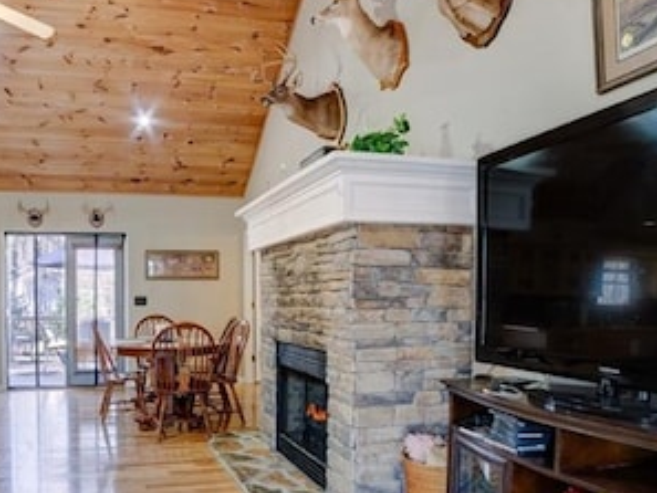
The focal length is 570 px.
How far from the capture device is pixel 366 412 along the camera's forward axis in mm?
2940

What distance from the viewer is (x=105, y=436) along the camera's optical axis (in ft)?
14.2

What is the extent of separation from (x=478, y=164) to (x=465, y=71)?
723 mm

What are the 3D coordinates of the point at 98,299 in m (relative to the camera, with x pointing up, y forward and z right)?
(-0.71, 7.10, -3.08)

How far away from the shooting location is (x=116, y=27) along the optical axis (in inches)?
206

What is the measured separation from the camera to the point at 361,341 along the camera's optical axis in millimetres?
2955

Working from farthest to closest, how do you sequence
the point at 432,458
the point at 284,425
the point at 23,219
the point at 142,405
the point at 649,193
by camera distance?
the point at 23,219 > the point at 142,405 > the point at 284,425 > the point at 432,458 > the point at 649,193

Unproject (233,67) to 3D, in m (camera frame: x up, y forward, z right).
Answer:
(1.82, 5.95, -1.03)

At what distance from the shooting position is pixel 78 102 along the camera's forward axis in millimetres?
5837

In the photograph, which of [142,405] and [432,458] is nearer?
[432,458]

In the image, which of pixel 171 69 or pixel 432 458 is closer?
pixel 432 458

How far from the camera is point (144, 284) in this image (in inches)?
287

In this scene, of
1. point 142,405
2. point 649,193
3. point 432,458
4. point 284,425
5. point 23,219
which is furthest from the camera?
point 23,219

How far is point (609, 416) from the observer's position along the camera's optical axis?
192 cm

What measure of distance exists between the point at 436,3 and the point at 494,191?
4.58ft

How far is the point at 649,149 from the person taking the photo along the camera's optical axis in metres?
2.06

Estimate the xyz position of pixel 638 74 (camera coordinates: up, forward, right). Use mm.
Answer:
(621, 2410, 1110)

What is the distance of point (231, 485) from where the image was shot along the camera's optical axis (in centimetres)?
334

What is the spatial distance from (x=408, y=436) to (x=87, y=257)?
5.53m

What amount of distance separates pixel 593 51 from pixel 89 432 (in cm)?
430

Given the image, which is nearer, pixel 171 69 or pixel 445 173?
pixel 445 173

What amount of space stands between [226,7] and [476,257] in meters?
3.80

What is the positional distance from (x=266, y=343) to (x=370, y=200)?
1.88 m
